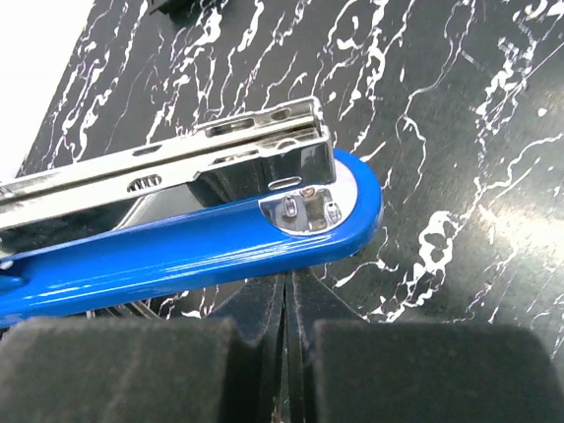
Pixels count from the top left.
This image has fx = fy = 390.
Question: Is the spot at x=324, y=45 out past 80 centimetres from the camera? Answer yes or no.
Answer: No

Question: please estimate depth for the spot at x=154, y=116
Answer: I'd say 43.2 centimetres.

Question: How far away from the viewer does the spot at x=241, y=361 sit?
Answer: Estimated at 4.3 centimetres.

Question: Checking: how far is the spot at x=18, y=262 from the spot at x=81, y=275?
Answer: Straight line: 2.5 centimetres.

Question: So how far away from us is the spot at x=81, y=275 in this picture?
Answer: Around 11.0 centimetres.

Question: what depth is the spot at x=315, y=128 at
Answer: About 10.0 centimetres.

